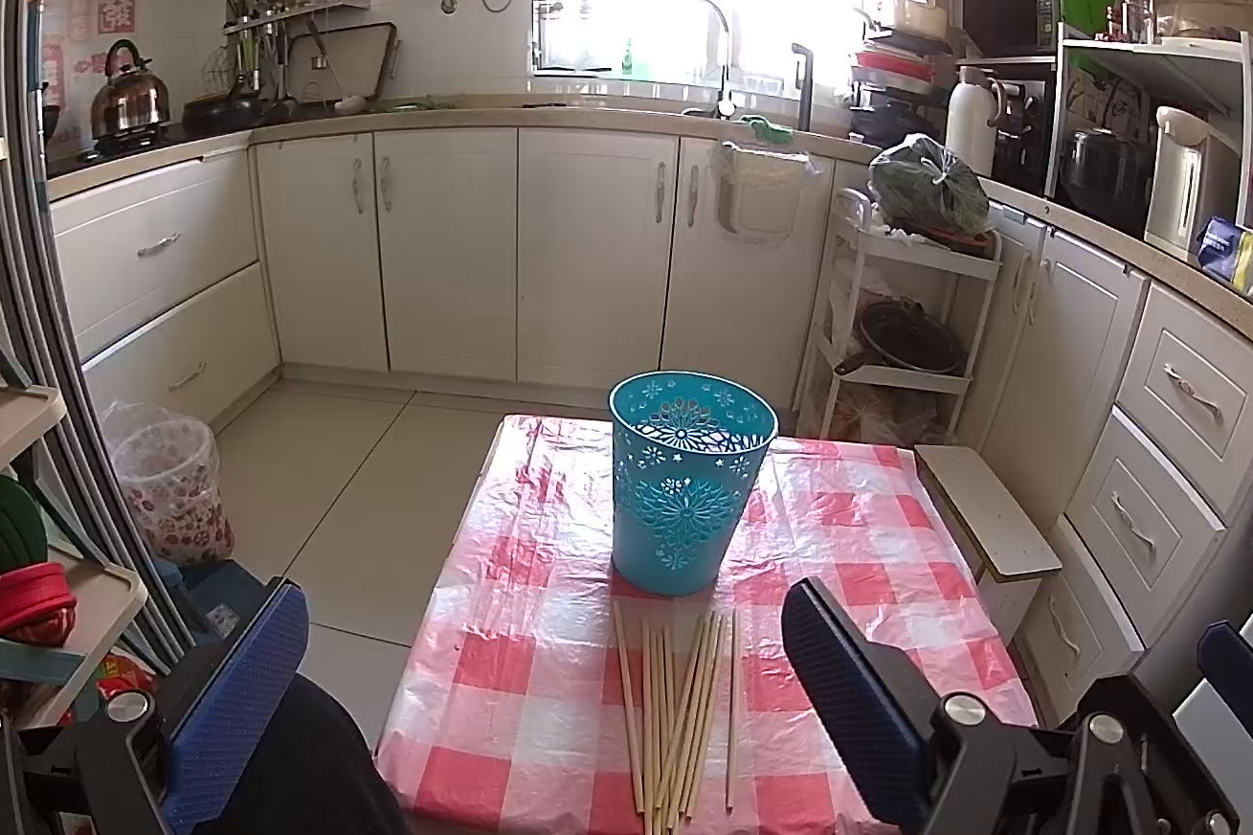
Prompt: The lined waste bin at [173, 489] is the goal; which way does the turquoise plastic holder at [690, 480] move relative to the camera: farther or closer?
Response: farther

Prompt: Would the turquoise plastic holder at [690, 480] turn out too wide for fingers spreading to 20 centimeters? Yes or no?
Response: no

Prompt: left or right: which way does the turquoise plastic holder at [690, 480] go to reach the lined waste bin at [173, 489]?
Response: left

